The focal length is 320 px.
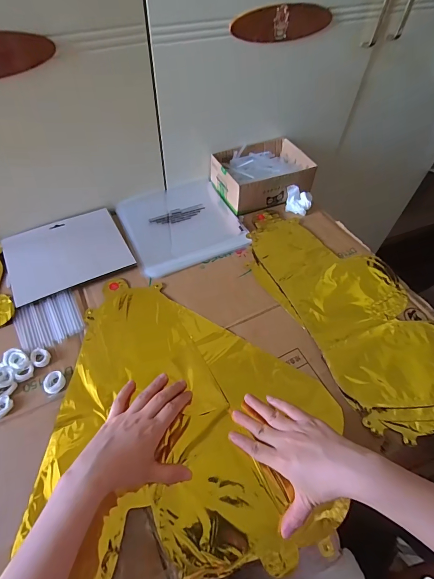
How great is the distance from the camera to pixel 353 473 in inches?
12.88

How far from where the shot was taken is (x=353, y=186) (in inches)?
56.12

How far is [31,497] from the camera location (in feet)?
1.168

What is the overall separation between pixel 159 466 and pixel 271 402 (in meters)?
0.154

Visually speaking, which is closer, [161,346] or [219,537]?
[219,537]

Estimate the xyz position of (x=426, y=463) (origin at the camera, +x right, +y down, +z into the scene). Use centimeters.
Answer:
(48.9, 40.7, 74.5)

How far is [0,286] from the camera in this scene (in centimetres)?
52.4

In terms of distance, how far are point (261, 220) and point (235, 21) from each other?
1.052ft

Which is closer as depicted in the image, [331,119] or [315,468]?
[315,468]

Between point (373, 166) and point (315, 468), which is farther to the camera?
point (373, 166)

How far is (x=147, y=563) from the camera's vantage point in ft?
1.094

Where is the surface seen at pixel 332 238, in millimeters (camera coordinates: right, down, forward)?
(230, -102, 634)

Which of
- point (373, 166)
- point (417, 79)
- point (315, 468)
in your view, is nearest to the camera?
point (315, 468)

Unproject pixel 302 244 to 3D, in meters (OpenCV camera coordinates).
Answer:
(0.162, -0.085, 0.606)

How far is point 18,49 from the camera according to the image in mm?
415

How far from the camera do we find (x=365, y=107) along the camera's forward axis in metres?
1.292

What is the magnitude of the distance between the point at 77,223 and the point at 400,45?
4.225 feet

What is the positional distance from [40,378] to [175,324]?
0.643 feet

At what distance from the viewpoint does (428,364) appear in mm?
473

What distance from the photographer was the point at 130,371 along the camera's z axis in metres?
0.447

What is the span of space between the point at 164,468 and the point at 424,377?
14.99 inches

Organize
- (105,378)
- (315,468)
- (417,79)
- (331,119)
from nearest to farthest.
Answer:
1. (315,468)
2. (105,378)
3. (331,119)
4. (417,79)

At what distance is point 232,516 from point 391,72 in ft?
4.883
